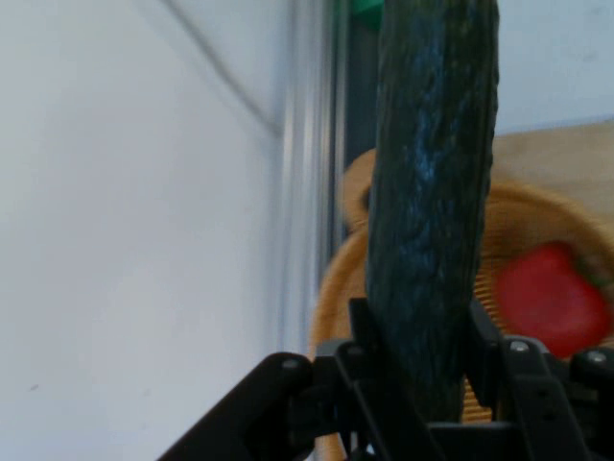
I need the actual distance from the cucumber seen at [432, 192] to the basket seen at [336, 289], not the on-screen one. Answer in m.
0.347 m
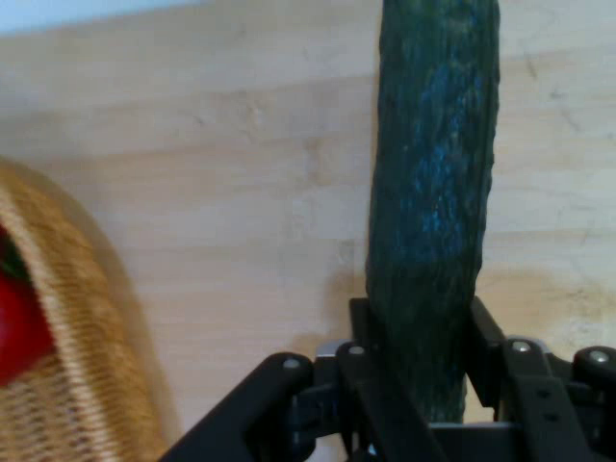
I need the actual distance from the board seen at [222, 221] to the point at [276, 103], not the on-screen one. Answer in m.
0.062 m
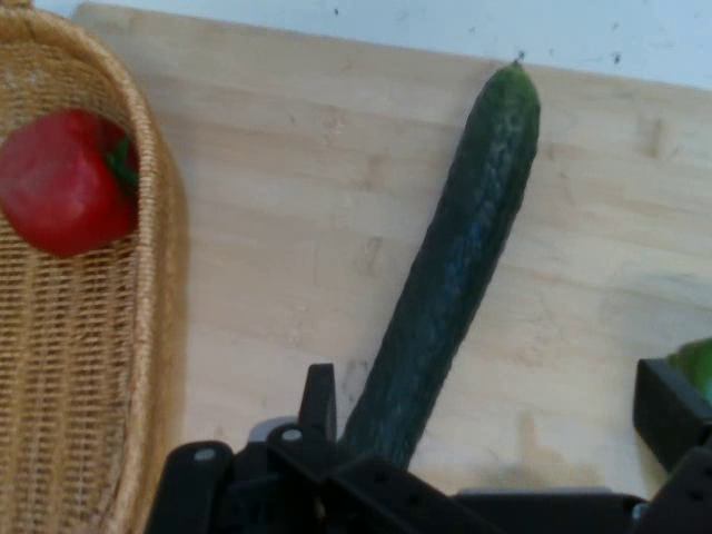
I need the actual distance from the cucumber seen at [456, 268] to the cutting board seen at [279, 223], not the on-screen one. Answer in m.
0.116 m
